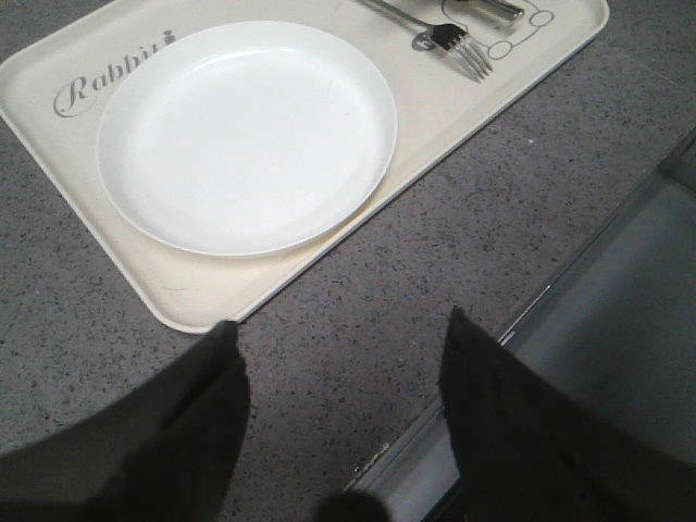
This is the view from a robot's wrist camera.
### distance from camera to the spot at pixel 601,19? (Unit: millimeters) Reply in plain English.
383 mm, roughly.

### Give me the direct distance from the spot at pixel 241,203 to the spot at pixel 541,488. (Unit: millimeters) Reply in plain English.
Estimated: 268 mm.

### how far is it the spot at pixel 479,439 to the spot at pixel 208,455
(Unit: millimeters) Reply in plain English.
49 mm or so.

### Which is nearer to us in this shot, the spot at pixel 479,439 or the spot at pixel 357,53? Reply in plain English.
The nearer one is the spot at pixel 479,439.

